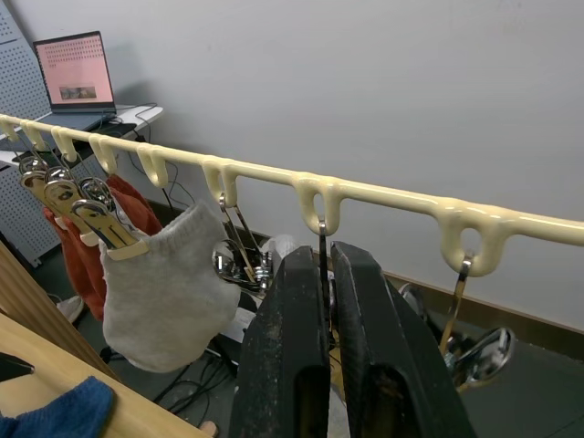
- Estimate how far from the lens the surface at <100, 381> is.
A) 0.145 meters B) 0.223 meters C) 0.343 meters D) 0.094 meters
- C
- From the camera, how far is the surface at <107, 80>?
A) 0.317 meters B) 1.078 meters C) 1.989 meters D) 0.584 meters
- B
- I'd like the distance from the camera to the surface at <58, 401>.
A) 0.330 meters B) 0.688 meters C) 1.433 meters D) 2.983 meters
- A
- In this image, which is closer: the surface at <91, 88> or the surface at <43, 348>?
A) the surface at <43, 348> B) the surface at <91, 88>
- A
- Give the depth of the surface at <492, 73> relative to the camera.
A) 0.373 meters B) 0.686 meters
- B
